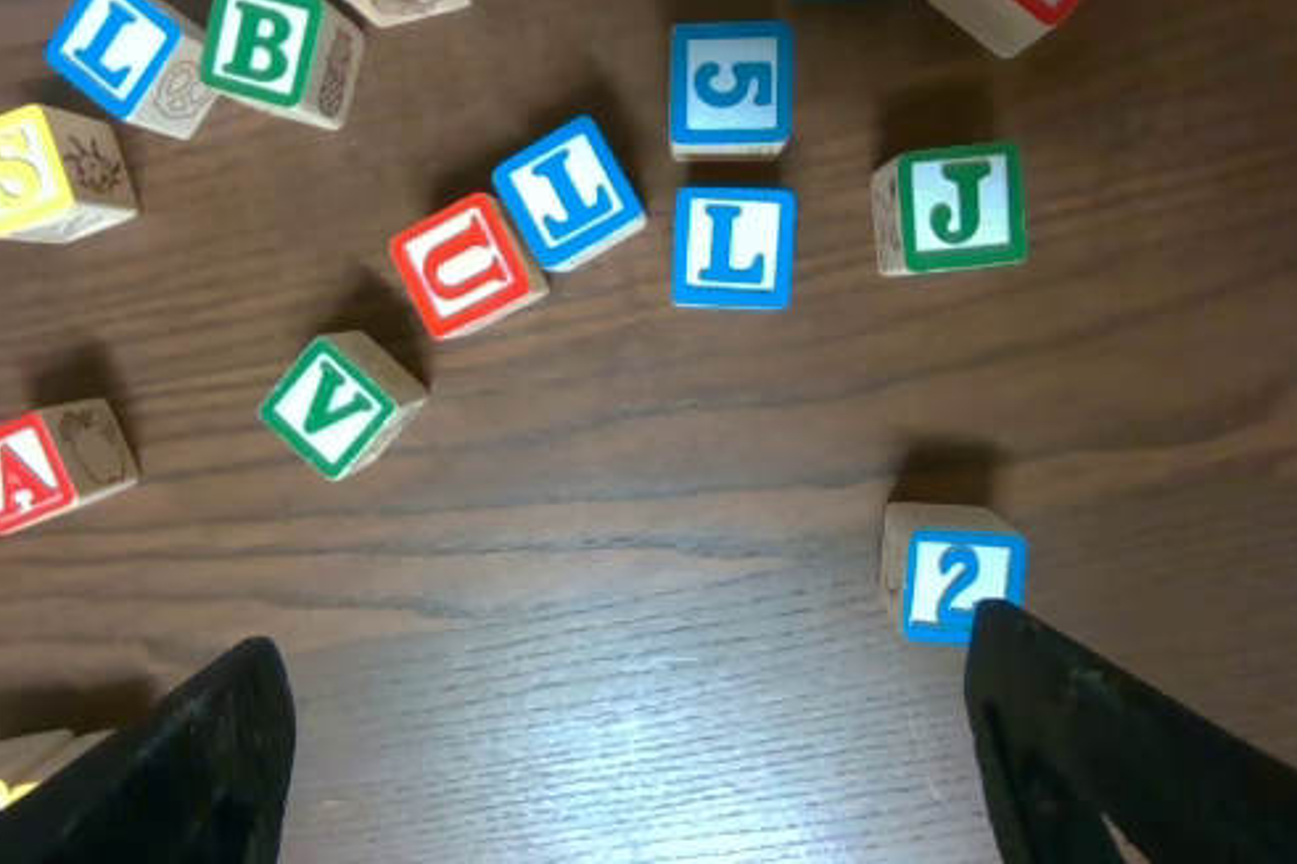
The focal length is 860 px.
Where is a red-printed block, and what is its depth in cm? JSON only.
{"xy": [474, 281], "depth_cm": 22.5}
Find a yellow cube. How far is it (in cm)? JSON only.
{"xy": [40, 165], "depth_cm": 23.4}
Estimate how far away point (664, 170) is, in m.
0.25
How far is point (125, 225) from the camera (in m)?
0.27
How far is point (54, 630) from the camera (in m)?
0.28
